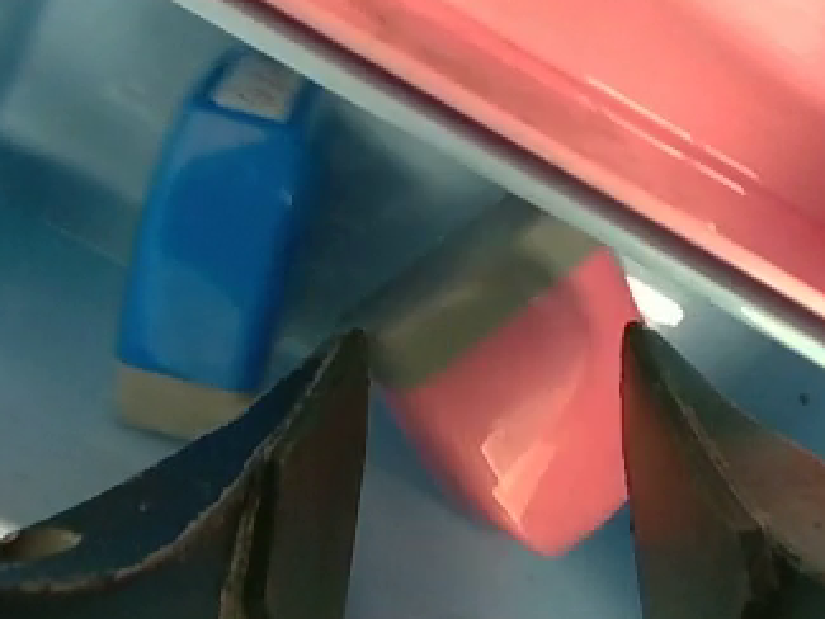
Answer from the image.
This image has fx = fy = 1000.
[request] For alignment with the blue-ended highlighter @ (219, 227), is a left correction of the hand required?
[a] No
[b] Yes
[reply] [b] Yes
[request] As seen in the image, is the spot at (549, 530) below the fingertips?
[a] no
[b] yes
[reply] [b] yes
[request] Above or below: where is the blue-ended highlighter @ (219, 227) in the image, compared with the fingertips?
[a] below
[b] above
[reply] [b] above
